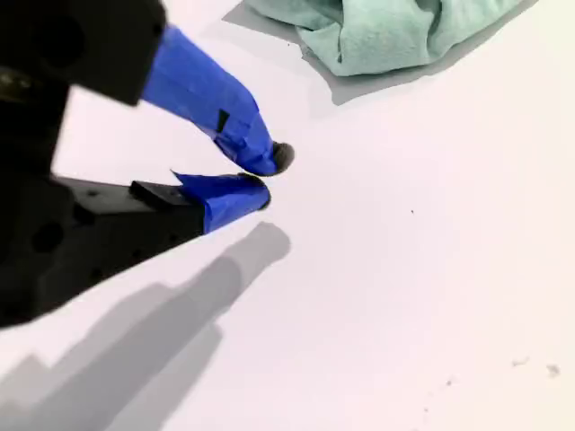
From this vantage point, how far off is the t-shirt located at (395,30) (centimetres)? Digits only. 14.1
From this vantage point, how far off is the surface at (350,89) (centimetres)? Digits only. 16.3
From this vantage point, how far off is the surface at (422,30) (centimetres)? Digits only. 14.1
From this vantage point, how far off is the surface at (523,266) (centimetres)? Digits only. 11.0
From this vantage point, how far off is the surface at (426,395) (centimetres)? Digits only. 9.8
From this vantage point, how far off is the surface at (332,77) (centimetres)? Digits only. 17.0
